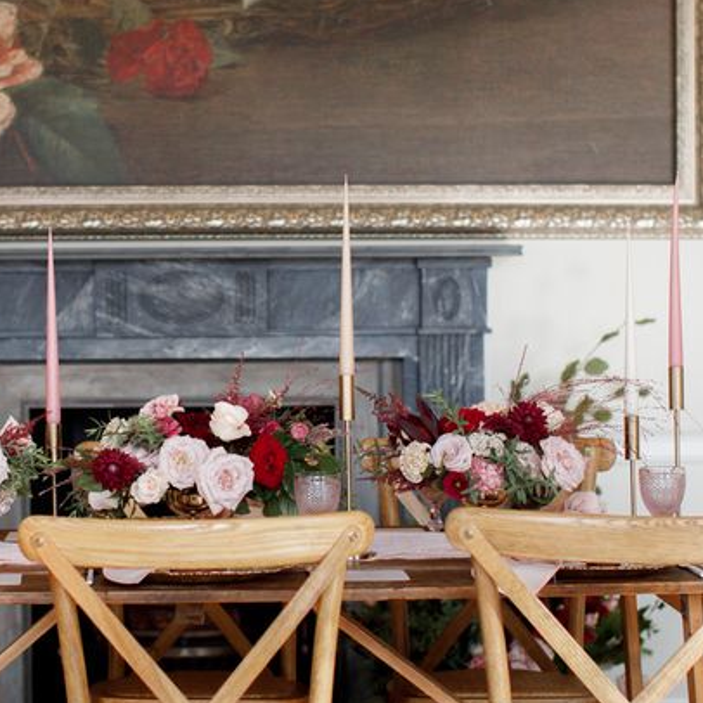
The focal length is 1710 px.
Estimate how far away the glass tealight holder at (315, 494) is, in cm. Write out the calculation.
Edges: (294, 493), (341, 493)
Real span ~ 8.6 cm
Span in the image = 341 - 294 = 47 px
Depth = focal length * real span / span in the image = 1710 * 8.6 / 47 = 312.9 cm
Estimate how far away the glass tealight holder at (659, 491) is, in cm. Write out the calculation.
Edges: (661, 465), (661, 517)
Real span ~ 8.7 cm
Span in the image = 517 - 465 = 52 px
Depth = focal length * real span / span in the image = 1710 * 8.7 / 52 = 286.1 cm
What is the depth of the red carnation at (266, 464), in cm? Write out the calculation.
Edges: (268, 430), (268, 491)
Real span ~ 10.6 cm
Span in the image = 491 - 430 = 61 px
Depth = focal length * real span / span in the image = 1710 * 10.6 / 61 = 297.1 cm
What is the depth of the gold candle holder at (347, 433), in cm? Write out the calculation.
Edges: (346, 373), (346, 510)
Real span ~ 22.2 cm
Span in the image = 510 - 373 = 137 px
Depth = focal length * real span / span in the image = 1710 * 22.2 / 137 = 277.1 cm
